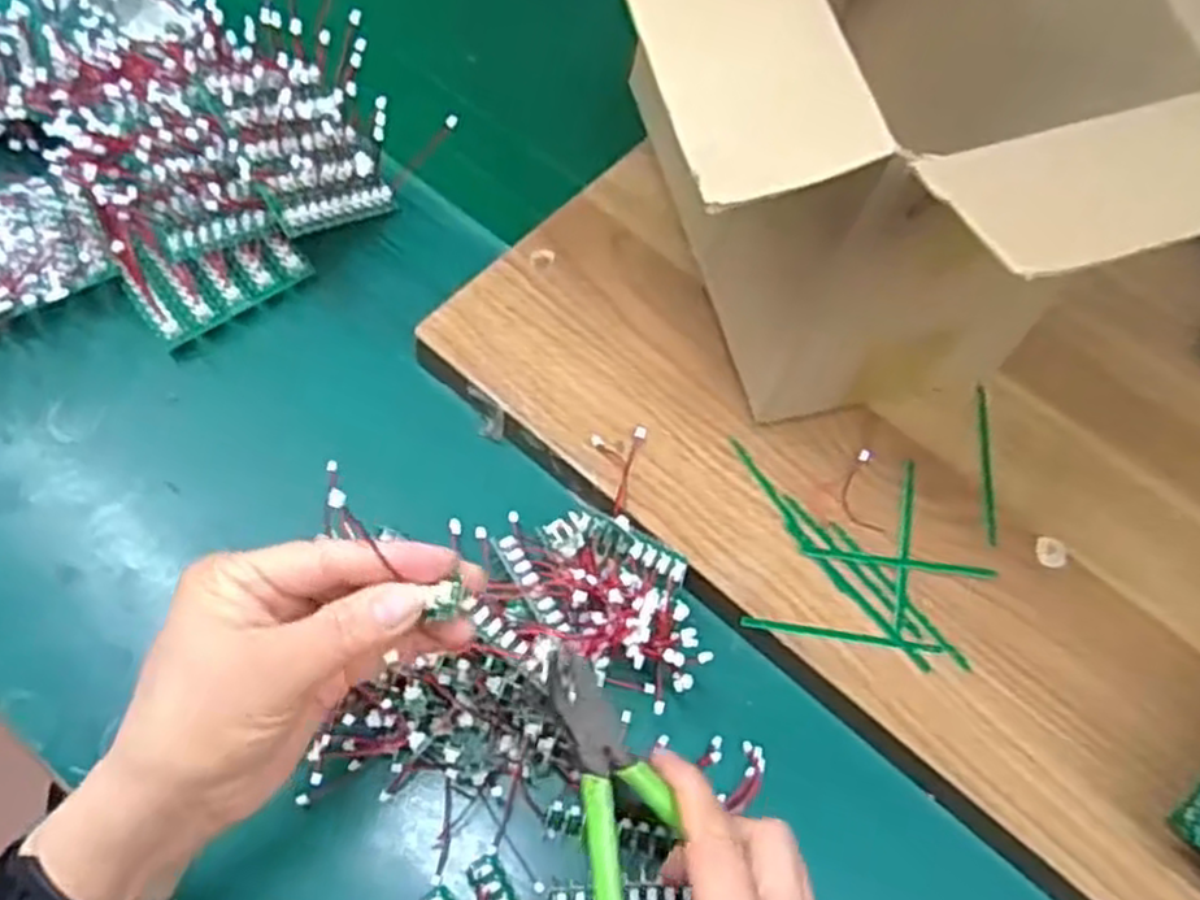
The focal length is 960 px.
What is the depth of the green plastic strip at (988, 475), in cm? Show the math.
Edge pixels: (979, 385), (992, 546)
Physical span ~ 7.8 cm
Span in pixels = sqrt((992 - 979)**2 + (546 - 385)**2) = 162 px
Depth = focal length * physical span / span in pixels = 960 * 7.8 / 162 = 46.2 cm
